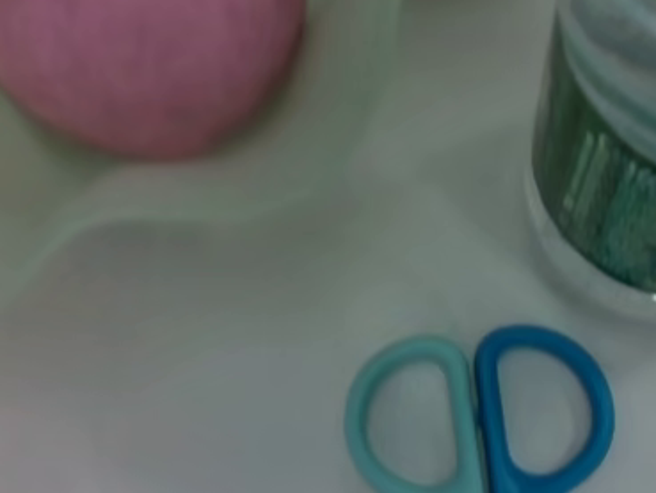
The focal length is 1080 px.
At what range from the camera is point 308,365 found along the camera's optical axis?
229 millimetres

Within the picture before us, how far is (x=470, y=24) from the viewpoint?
0.25m

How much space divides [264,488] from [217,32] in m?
0.09

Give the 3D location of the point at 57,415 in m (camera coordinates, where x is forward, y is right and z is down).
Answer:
(0.232, -0.058, 0.036)

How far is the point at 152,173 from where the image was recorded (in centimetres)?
21.1

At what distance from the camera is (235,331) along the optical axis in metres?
0.23

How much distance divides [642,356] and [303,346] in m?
0.07

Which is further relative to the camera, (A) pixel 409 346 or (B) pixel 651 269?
(A) pixel 409 346

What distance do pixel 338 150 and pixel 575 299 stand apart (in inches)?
2.68

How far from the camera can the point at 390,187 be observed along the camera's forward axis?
0.787 ft

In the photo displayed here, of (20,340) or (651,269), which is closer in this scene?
(651,269)

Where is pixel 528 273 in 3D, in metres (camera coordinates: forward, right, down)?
(0.230, 0.043, 0.006)

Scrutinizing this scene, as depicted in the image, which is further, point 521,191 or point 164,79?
point 521,191

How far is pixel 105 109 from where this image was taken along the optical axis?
209 mm

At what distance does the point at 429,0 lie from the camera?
253 millimetres

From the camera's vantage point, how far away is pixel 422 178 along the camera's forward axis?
0.24m

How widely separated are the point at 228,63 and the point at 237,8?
1.0cm

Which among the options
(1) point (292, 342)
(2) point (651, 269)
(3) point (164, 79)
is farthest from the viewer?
(1) point (292, 342)

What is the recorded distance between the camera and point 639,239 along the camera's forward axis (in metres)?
0.17

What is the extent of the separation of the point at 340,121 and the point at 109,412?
0.08 meters

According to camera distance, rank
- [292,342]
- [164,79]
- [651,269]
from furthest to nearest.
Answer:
1. [292,342]
2. [164,79]
3. [651,269]

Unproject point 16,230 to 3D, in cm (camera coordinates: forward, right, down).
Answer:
(24.5, -7.0, -0.4)

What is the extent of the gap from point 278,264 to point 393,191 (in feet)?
0.10
